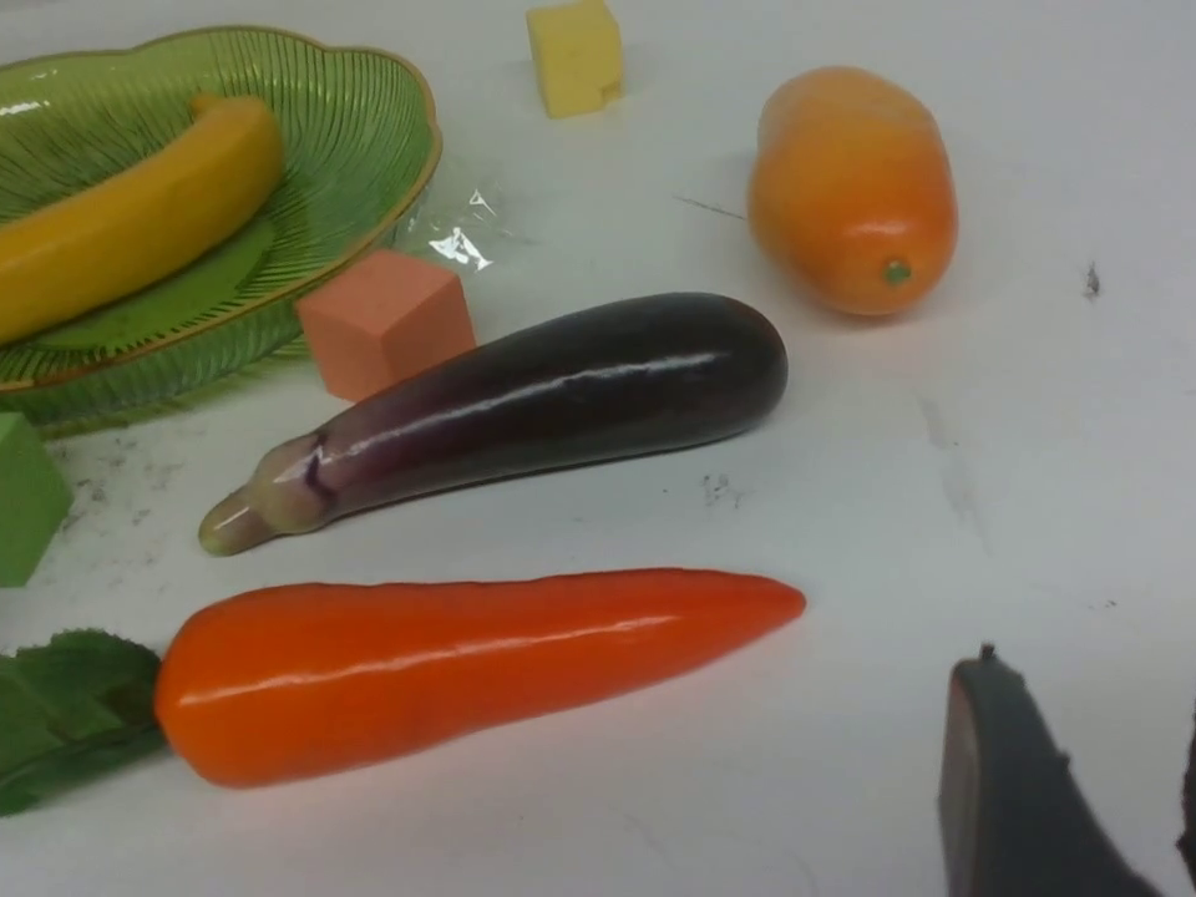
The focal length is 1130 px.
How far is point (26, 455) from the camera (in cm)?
31.4
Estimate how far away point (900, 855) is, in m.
0.239
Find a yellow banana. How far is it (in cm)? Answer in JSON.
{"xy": [80, 253], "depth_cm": 36.7}
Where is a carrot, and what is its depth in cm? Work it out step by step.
Position in the image: (329, 677)
Edge pixels: (156, 705), (800, 594)
Size in the image = sqrt((800 - 156)**2 + (705 - 594)**2) = 653 px
Actual size ~ 14.9 cm
Depth = focal length * actual size / size in the image = 1130 * 14.9 / 653 = 25.8 cm
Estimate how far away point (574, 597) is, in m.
0.268
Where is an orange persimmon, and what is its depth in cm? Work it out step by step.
Position in the image: (850, 185)
Edge pixels: (748, 190), (953, 190)
Size in the image = 953 - 748 = 205 px
Actual size ~ 6.4 cm
Depth = focal length * actual size / size in the image = 1130 * 6.4 / 205 = 35.3 cm
